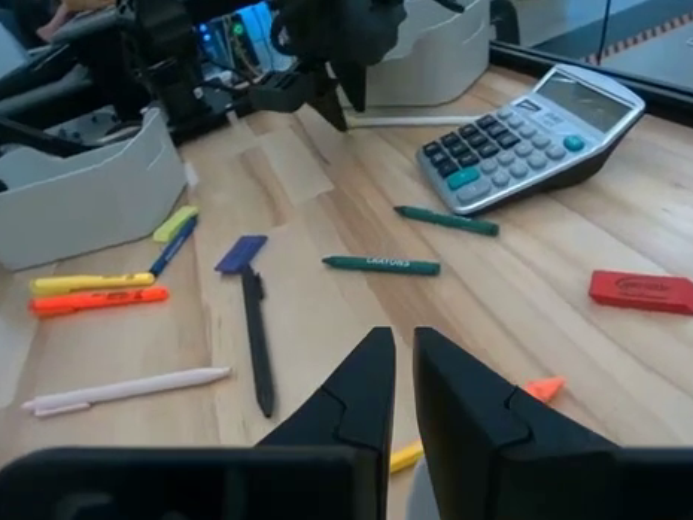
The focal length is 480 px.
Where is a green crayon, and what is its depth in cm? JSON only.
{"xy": [342, 261], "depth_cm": 34.1}
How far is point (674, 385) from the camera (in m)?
0.212
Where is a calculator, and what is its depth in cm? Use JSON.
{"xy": [534, 148], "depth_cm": 35.9}
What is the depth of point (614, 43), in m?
2.967
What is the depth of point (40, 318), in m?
0.400
